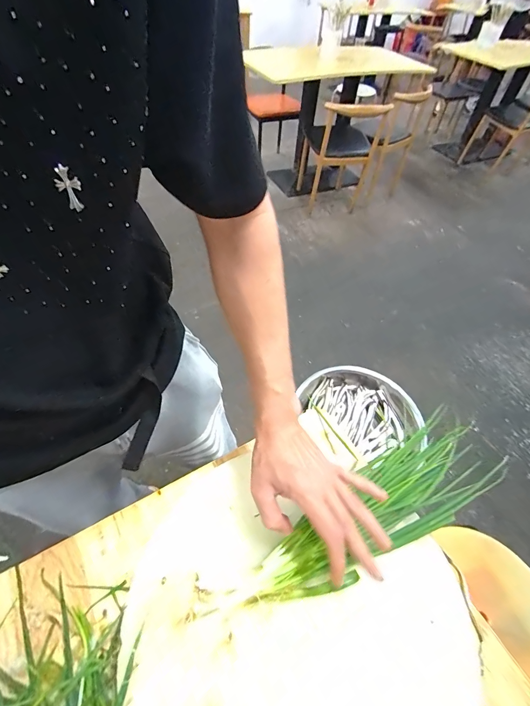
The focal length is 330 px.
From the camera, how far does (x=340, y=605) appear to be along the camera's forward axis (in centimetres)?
36.8

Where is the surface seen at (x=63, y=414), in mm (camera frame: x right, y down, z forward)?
(-217, 66, 353)

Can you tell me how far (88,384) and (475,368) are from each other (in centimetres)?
168.9

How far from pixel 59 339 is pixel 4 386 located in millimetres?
62

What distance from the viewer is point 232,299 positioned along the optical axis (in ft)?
1.156

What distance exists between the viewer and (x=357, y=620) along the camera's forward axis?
1.179ft

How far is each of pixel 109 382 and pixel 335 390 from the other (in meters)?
1.064

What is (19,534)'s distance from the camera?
1.040 m

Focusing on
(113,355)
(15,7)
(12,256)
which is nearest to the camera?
(15,7)

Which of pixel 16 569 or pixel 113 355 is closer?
pixel 113 355

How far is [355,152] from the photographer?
2159mm

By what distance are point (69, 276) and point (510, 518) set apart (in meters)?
1.486

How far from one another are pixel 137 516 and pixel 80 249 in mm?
348

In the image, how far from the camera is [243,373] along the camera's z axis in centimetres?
147.3

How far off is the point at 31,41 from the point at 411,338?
66.99 inches

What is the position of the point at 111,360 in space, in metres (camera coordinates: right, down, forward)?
(-0.165, 0.008, 0.352)

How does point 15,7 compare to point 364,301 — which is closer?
point 15,7

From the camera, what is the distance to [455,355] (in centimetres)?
158.7

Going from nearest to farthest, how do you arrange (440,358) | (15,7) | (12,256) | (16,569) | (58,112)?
(15,7)
(58,112)
(12,256)
(16,569)
(440,358)

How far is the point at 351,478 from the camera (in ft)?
1.234

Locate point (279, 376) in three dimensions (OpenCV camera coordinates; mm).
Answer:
(17, 26, 365)

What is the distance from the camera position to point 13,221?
22.8 centimetres

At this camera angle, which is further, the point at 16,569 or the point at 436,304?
the point at 436,304
